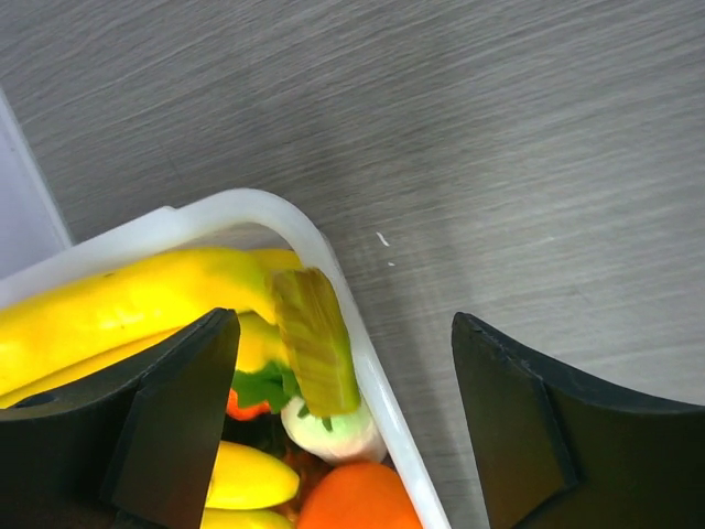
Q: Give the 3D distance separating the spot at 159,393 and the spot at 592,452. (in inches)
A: 3.1 in
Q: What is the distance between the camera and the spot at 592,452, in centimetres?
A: 6.4 cm
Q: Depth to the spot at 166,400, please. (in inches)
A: 3.6 in
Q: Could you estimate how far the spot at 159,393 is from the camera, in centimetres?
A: 8.7 cm
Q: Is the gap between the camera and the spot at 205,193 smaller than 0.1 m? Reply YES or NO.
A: NO
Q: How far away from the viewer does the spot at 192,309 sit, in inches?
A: 7.6 in
